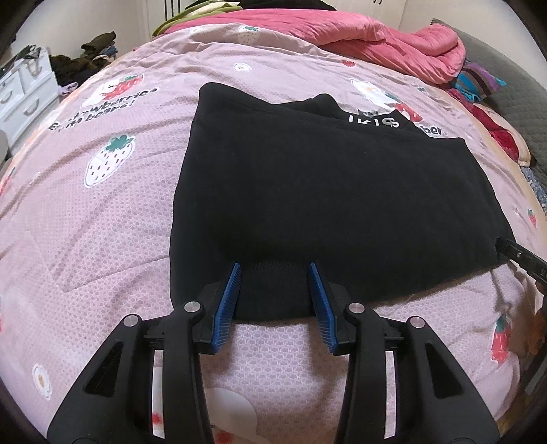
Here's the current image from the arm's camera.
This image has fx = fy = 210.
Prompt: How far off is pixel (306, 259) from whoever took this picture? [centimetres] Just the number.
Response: 13.0

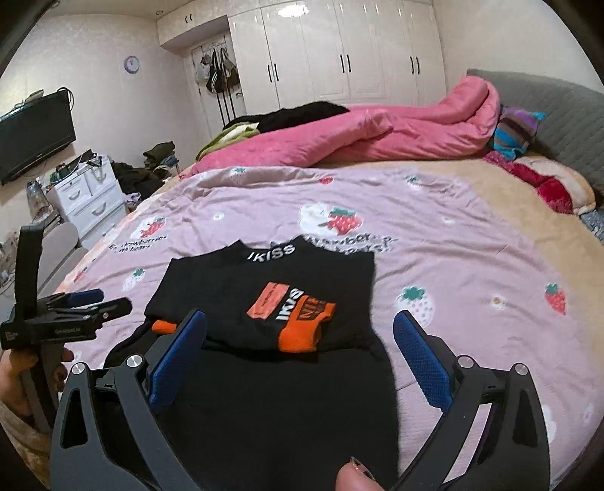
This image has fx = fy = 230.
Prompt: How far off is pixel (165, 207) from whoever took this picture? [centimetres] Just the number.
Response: 74.2

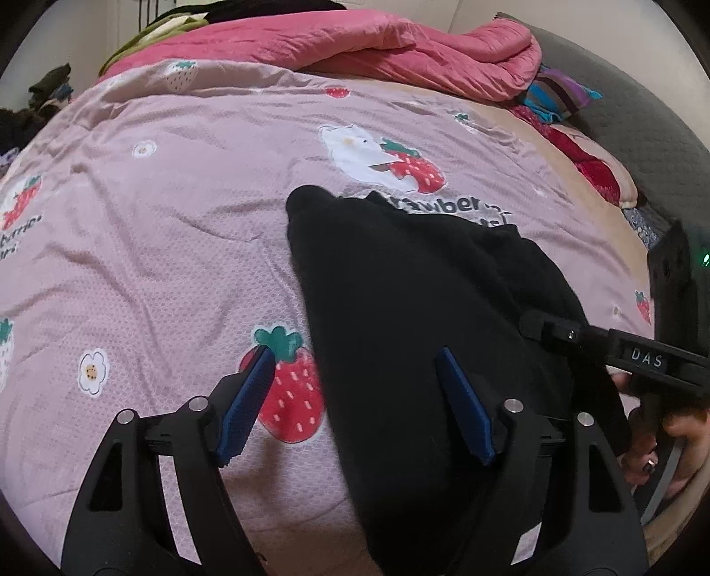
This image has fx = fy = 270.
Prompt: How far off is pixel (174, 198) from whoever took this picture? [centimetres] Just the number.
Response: 20.3

